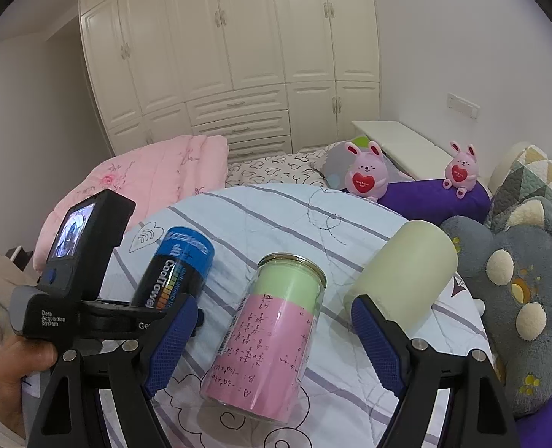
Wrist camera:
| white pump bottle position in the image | no white pump bottle in view |
| pale green cup (x, y) | (403, 276) |
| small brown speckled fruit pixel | not in frame |
| camera-to-spot at pixel (269, 328) distance | 5.8in |
